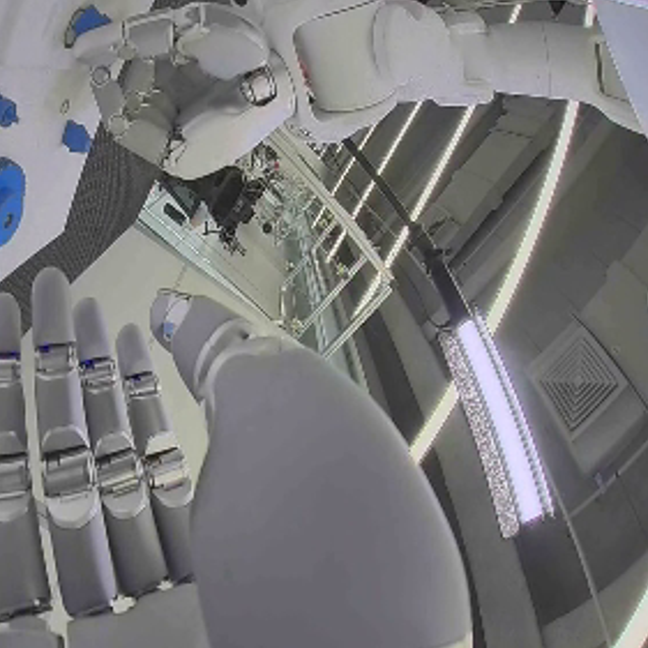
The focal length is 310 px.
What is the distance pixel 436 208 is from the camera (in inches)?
171.88

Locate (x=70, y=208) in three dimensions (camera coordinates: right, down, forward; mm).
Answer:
(-294, -131, 290)

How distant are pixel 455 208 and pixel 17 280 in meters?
4.569

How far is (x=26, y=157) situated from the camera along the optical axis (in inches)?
6.25

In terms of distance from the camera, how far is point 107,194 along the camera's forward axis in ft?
1.319

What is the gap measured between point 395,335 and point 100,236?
333.4cm

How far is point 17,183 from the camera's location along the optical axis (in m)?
0.144

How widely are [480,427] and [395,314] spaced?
121.19 inches

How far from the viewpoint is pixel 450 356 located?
2.321 ft

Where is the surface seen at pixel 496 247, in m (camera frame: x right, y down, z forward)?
(1.757, -0.649, 3.029)

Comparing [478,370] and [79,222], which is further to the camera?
[478,370]

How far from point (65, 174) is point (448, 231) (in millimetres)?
4438

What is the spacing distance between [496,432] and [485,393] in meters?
0.071

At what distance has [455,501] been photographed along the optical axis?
245.8 centimetres

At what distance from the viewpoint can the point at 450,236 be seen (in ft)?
13.441

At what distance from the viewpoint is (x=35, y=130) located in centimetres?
15.5

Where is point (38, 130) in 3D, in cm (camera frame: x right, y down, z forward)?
(-20.1, -13.5, 15.8)

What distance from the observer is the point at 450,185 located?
4209mm

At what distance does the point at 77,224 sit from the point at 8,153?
23.9cm
